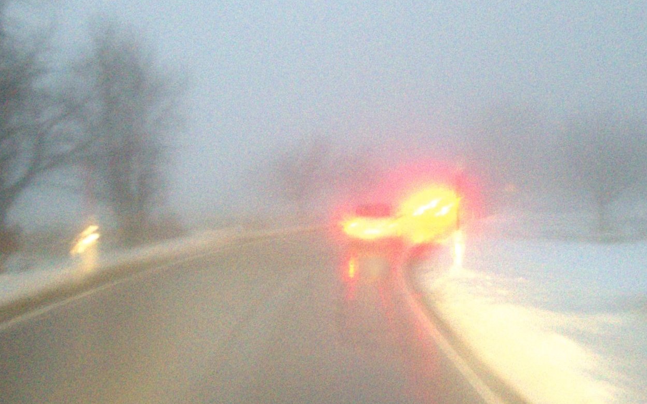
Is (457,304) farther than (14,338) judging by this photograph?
Yes

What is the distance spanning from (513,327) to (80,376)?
4.71 meters

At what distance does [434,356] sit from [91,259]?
9.26 m

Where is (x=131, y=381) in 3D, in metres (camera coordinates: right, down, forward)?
(-1.48, 1.33, 6.45)

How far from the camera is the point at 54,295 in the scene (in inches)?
486

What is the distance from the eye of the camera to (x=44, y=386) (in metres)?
6.61

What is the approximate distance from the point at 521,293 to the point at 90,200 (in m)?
8.12

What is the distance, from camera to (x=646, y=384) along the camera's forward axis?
6507mm

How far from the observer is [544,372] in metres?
7.46

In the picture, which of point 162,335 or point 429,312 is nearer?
point 162,335

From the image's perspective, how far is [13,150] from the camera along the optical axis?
62.7ft

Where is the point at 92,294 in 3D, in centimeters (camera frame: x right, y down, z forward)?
(-349, 134, 1258)

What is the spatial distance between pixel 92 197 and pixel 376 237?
40.8ft

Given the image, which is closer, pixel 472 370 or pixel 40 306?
pixel 472 370

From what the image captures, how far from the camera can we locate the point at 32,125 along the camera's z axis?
19133 millimetres

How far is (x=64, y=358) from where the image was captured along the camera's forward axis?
25.5 feet

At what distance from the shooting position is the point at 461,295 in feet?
41.4

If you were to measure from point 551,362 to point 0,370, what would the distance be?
4.80 m

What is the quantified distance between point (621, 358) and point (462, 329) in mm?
2932

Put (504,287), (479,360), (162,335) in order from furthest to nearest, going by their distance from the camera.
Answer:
(504,287) → (162,335) → (479,360)

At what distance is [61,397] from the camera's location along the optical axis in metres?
6.22

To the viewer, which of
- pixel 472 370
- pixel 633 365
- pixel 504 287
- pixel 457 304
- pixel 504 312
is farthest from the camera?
pixel 504 287

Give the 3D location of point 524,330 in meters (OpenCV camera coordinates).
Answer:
(2.14, 1.30, 8.99)
